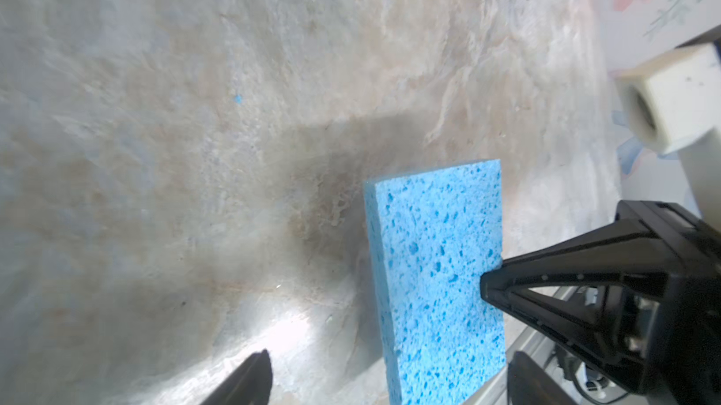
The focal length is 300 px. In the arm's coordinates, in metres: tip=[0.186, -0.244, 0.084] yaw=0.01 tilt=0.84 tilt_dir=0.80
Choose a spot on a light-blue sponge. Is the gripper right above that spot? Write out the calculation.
Light-blue sponge: pixel (432, 214)
Where the gripper would land: (295, 316)
Gap right in the image ≈ 0.036 m
Gap up in the image ≈ 0.047 m
Image right, in the arm's axes = (cos(yaw), sin(yaw)) = (cos(0.01), sin(0.01)) = (1.000, 0.010)
Image up, in the arm's axes = (-sin(yaw), cos(yaw)) = (-0.010, 1.000)
Move = gap right · image right + gap up · image up = 0.036 · (1.000, 0.010) + 0.047 · (-0.010, 1.000) = (0.036, 0.047) m
Goal = tip + move = (0.186, -0.244) + (0.036, 0.047) = (0.222, -0.197) m
Distance to move = √(0.036² + 0.047²) = 0.059 m
Lined up (within 0.02 m)? 0.059 ≥ 0.02, so no
